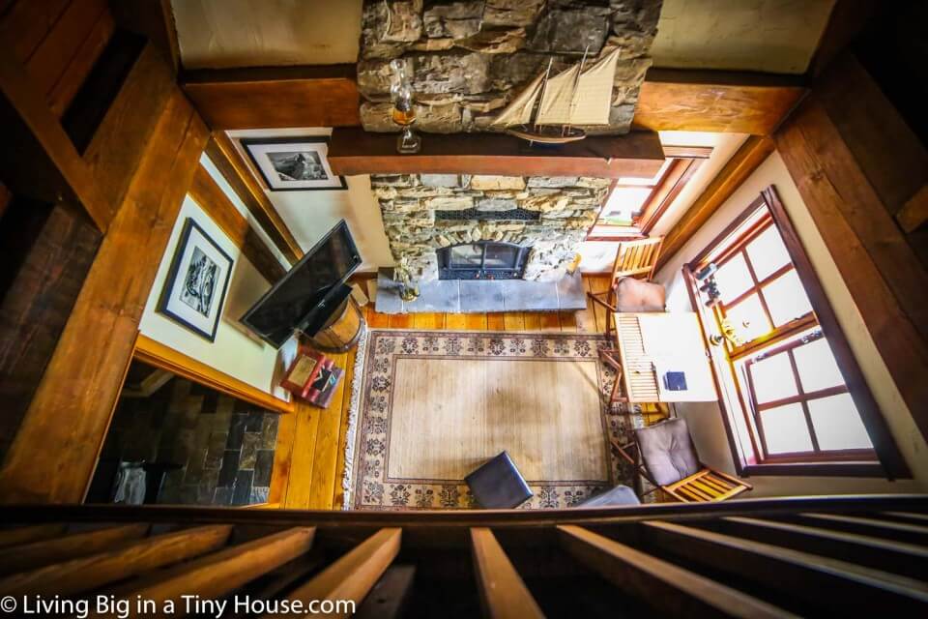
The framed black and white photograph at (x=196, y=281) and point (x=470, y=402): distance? 169 centimetres
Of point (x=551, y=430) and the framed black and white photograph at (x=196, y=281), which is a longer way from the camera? point (x=551, y=430)
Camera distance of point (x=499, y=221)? 251 centimetres
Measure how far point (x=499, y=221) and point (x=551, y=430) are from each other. 137 centimetres
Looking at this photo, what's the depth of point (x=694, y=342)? 245 centimetres
